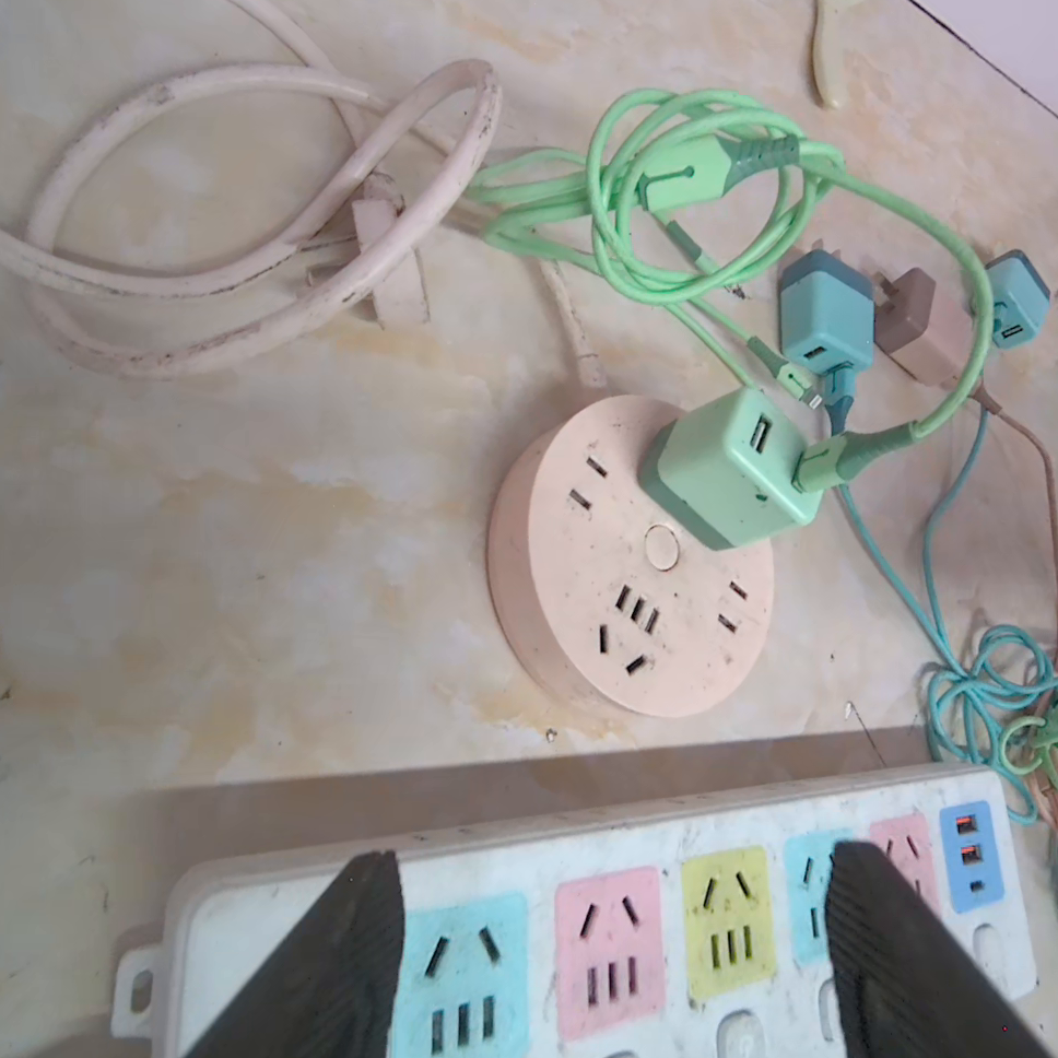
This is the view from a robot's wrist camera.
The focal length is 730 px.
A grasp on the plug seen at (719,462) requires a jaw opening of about forty-eight millimetres.
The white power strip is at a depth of one hundred ninety-three millimetres.
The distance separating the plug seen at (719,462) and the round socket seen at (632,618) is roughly fifty-four millimetres.
